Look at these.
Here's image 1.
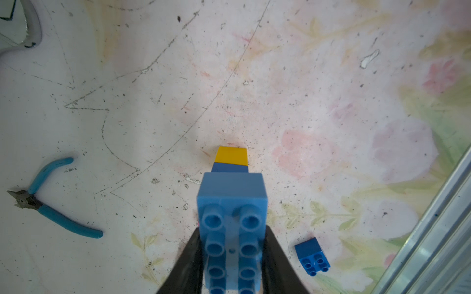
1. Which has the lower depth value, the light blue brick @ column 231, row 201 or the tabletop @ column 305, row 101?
The light blue brick.
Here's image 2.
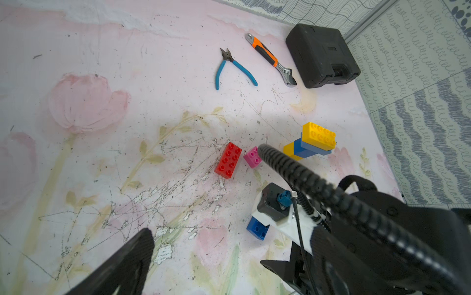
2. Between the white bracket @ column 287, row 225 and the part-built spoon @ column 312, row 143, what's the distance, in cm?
17.0 centimeters.
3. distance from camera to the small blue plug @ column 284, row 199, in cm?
20.9 centimeters.
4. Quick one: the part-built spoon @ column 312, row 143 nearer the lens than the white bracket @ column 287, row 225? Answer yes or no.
No.
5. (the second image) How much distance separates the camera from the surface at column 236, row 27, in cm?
48.4 centimeters.
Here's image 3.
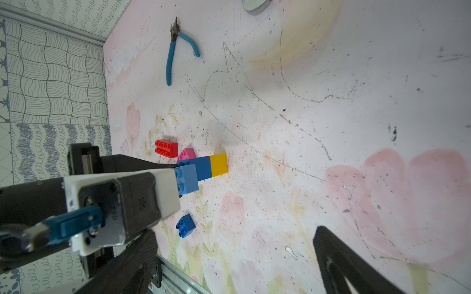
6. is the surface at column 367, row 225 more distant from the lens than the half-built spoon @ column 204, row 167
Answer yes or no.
No.
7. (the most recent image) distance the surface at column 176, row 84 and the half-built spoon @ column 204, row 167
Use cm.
21.8 centimeters.
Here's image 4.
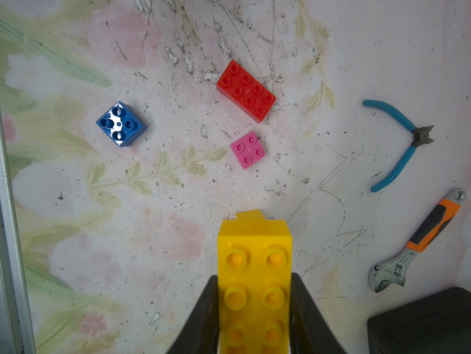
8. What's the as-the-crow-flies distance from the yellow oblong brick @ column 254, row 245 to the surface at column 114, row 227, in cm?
22.4 centimeters.
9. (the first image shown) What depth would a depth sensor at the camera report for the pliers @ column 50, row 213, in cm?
22.6 centimeters.
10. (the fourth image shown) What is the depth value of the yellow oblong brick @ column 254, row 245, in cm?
8.3 centimeters.
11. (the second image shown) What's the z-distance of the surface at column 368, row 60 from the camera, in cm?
70.6 centimeters.
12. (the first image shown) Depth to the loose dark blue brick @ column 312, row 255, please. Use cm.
21.1 centimeters.
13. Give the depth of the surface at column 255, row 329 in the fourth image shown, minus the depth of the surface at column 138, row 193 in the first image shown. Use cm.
-13.0 centimeters.
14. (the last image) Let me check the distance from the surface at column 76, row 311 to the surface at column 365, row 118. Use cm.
43.3 centimeters.
